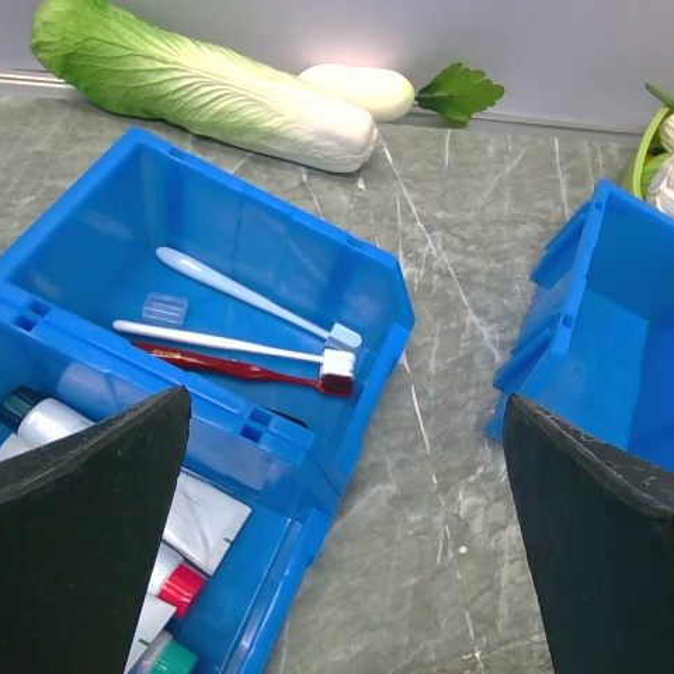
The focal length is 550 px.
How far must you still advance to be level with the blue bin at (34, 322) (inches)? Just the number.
4.4
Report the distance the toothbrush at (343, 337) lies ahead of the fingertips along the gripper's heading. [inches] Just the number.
8.0
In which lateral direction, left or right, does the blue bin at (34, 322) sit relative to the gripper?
left
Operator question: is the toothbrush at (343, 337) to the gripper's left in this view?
yes
